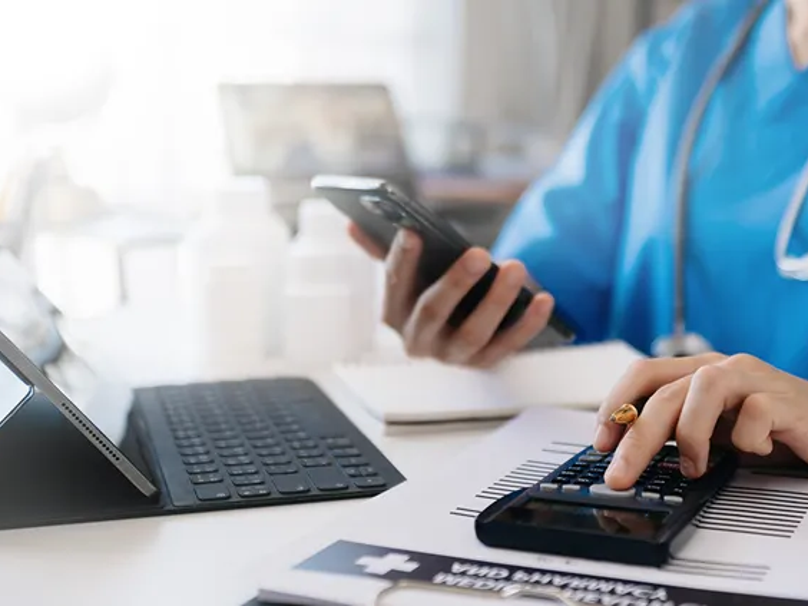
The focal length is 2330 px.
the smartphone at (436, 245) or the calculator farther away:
The smartphone
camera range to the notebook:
1.39 meters
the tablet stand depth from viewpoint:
1.16 meters
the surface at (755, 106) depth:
1.57 meters
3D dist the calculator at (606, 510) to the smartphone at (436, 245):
0.34 meters
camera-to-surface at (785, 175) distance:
1.52 meters
